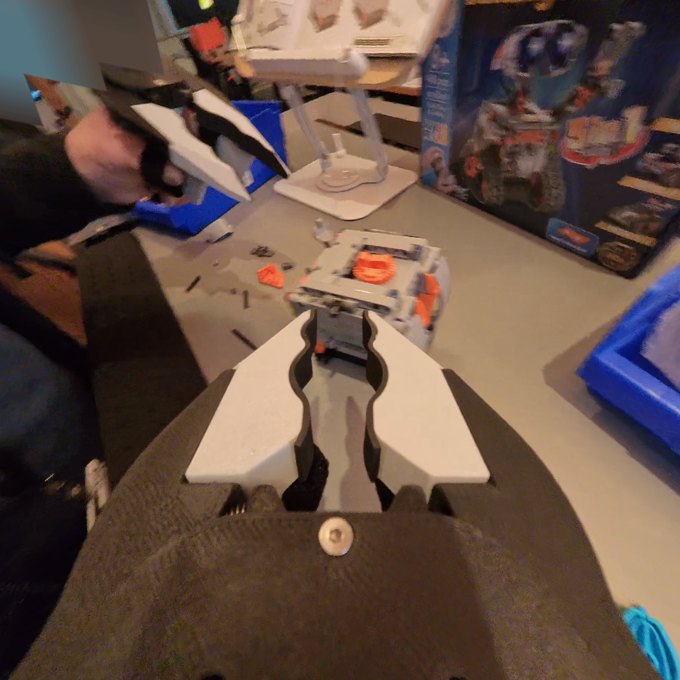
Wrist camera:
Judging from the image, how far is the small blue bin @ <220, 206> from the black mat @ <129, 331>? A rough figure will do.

276 millimeters

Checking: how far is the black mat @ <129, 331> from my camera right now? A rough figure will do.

336 millimeters

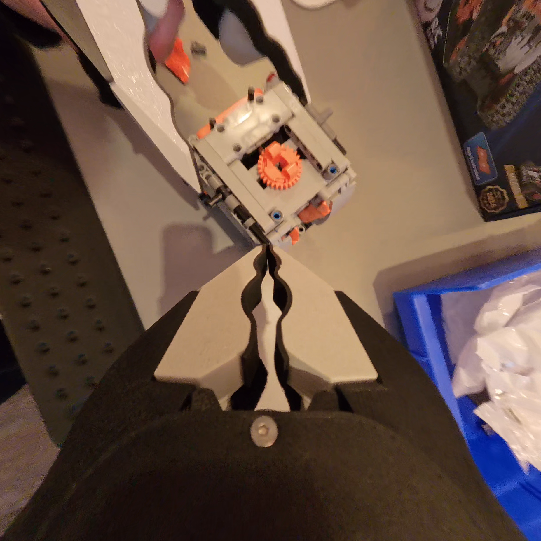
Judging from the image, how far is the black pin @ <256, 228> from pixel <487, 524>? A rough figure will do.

135 millimeters

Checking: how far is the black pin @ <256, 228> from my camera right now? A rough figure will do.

148 millimeters

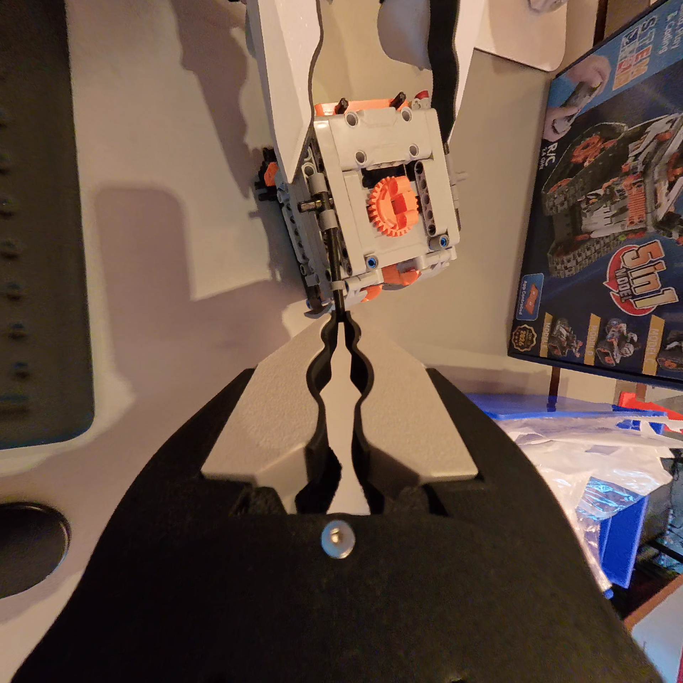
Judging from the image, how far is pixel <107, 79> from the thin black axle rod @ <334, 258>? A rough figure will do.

186 millimeters

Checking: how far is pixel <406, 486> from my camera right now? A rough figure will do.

66 millimeters

